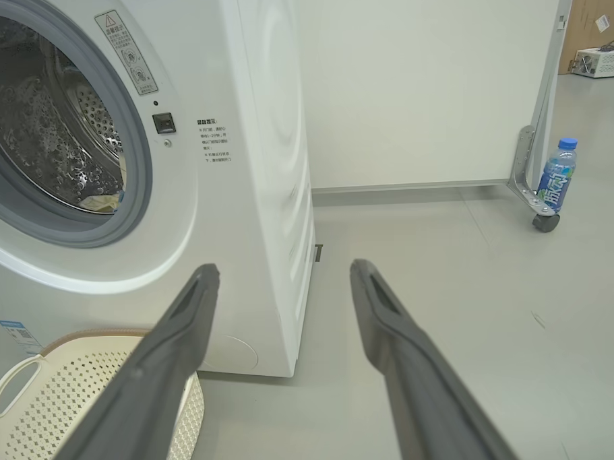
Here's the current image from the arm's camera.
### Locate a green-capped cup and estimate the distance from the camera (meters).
This image doesn't seem to have a green-capped cup in it.

### Locate the bottle and estimate the distance from the camera (meters).
x=556, y=174, 0.924 metres

